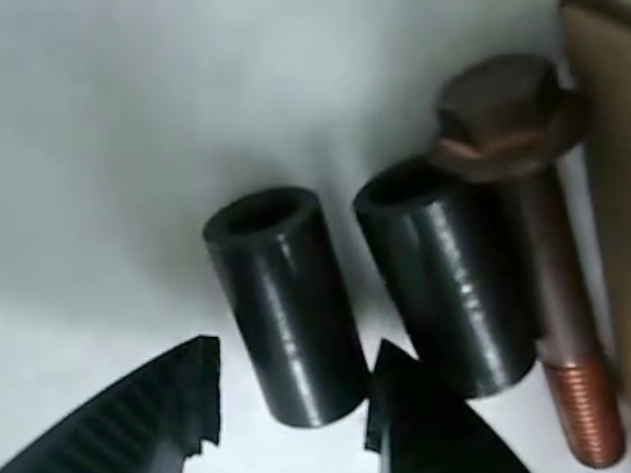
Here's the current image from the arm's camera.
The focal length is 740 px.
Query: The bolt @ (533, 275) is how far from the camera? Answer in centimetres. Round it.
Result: Roughly 12 cm
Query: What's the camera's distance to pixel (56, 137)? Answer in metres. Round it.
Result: Roughly 0.11 m
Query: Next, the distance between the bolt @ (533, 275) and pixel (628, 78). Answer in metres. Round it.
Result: Roughly 0.03 m
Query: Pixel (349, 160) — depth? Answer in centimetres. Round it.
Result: Roughly 12 cm
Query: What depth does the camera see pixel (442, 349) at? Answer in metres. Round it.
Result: Roughly 0.12 m
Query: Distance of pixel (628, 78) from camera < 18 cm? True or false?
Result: True
